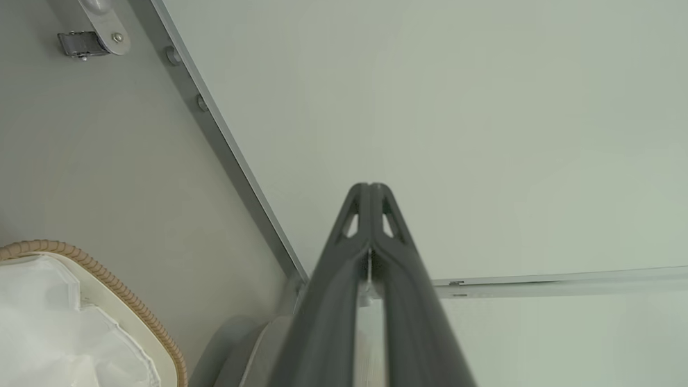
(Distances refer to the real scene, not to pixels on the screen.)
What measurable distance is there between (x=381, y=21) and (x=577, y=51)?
298 mm

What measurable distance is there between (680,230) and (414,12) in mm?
684

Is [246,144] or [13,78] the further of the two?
[246,144]

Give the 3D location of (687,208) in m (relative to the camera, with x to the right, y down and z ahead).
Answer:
(0.657, 0.031, 0.593)

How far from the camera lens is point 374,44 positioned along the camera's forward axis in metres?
0.530

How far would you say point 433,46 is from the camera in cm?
51.4

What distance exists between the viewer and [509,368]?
1.070 meters

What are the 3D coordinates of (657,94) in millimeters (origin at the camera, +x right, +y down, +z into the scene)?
(488, -152, 479)

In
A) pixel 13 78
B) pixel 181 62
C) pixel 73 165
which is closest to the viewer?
pixel 13 78

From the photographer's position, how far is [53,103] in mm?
466

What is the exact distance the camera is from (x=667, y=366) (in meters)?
0.924

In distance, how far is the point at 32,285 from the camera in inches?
13.56

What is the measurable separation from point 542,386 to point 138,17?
149.6 centimetres

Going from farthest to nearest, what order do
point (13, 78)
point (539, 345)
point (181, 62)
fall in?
1. point (539, 345)
2. point (181, 62)
3. point (13, 78)

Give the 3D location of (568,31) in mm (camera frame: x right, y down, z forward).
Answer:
(327, -235, 455)

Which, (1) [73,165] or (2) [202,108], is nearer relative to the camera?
(1) [73,165]

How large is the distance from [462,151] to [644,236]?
0.437 metres

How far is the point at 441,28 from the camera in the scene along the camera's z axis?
494 millimetres

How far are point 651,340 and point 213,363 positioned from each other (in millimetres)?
1111

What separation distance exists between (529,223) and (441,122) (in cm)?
30.9

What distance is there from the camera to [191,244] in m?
0.686

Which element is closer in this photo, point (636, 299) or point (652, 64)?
point (652, 64)

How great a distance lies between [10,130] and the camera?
0.417 m
